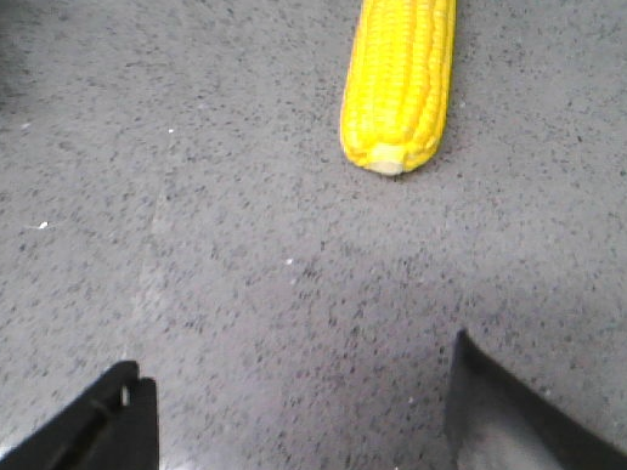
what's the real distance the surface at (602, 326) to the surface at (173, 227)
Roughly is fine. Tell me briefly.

Just about 215 mm.

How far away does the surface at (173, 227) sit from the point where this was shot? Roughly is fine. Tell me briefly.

The depth is 304 mm.

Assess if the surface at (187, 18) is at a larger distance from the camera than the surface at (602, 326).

yes

